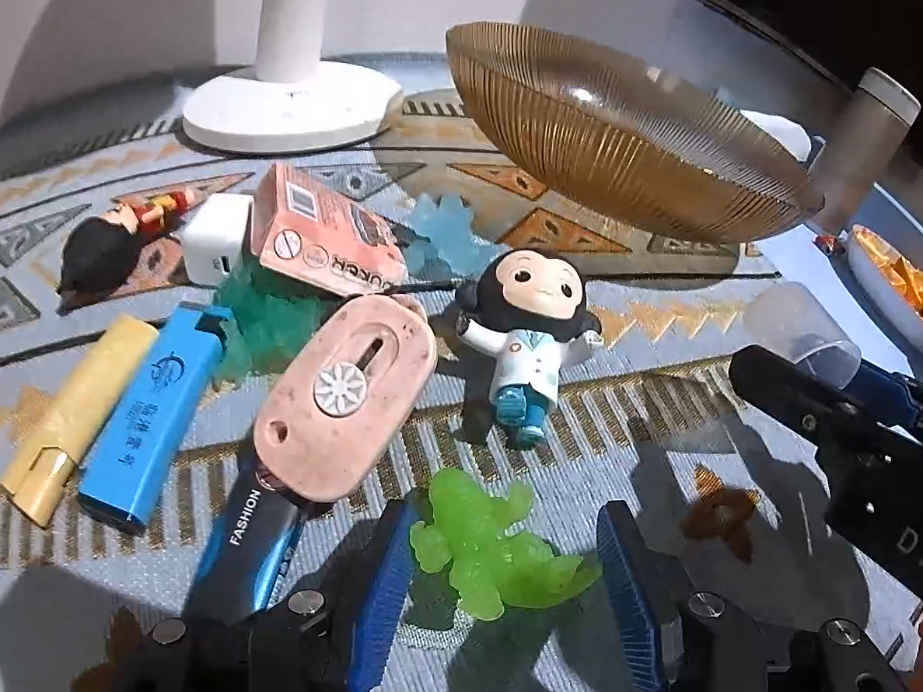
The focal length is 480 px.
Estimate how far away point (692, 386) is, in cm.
19.8
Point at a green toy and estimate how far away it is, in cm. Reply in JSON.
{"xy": [498, 567], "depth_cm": 11.3}
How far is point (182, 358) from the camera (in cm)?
12.7
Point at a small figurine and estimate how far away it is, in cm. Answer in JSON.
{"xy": [523, 314], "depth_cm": 15.4}
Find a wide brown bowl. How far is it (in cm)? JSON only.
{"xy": [627, 138], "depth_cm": 17.3}
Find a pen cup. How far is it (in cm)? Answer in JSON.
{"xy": [787, 321], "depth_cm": 14.7}
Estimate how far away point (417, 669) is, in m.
0.11
